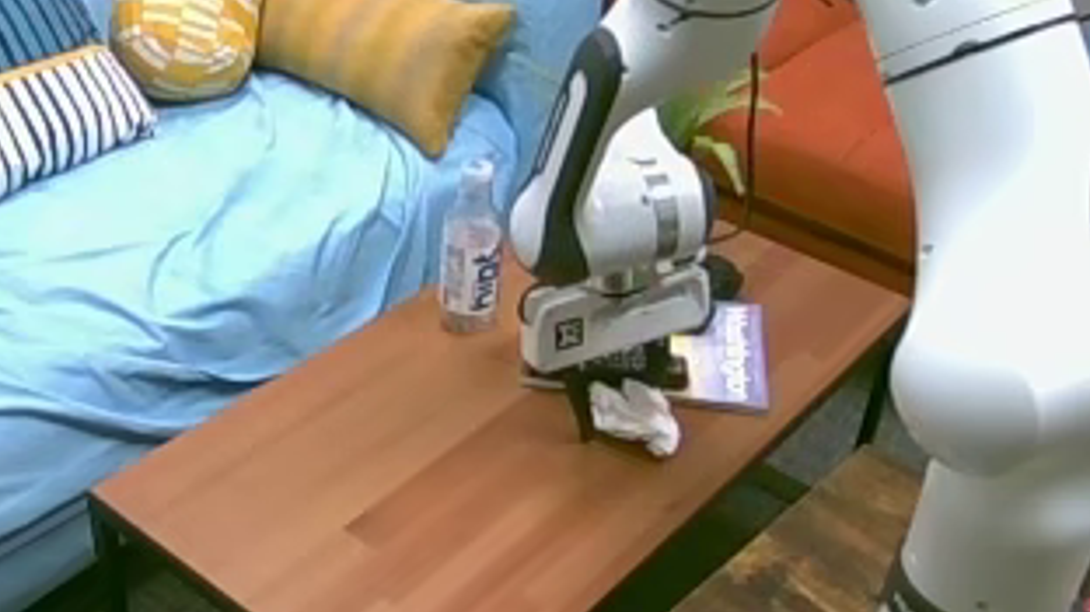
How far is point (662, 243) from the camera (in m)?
1.195
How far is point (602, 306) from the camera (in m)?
1.344
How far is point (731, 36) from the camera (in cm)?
101.9
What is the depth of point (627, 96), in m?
1.062
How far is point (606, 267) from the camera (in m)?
1.189
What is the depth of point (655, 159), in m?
1.214
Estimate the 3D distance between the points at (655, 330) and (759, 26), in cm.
42.3
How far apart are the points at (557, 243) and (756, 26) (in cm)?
24.6
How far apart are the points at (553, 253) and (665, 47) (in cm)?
21.1
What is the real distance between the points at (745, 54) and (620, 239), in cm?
20.1
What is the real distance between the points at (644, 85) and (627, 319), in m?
0.356
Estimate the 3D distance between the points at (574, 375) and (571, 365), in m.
0.013
